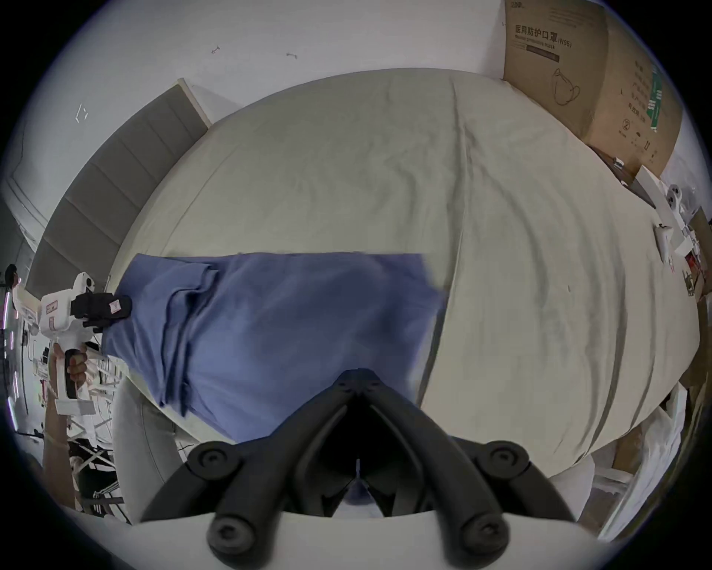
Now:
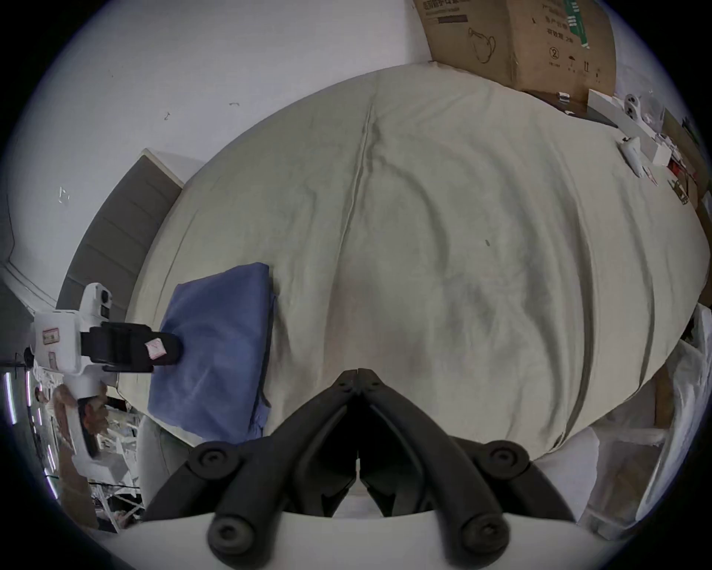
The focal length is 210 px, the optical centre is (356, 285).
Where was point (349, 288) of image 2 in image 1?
[461, 298]
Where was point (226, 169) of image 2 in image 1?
[272, 117]
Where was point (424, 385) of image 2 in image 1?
[516, 404]
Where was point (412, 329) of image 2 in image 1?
[515, 352]
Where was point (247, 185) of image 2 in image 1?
[308, 140]
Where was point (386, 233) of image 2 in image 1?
[497, 251]
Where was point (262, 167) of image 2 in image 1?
[328, 126]
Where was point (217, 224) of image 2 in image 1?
[264, 173]
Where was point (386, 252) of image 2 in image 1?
[497, 271]
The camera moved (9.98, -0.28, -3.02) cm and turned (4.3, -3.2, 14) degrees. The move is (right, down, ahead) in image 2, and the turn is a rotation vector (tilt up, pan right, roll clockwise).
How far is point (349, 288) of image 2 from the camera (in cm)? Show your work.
In image 1: (461, 298)
Lens distortion: too large to triangulate
Depth: about 18.0 cm
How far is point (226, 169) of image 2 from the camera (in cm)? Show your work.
In image 1: (272, 117)
Lens distortion: too large to triangulate
Depth: about 52.4 cm
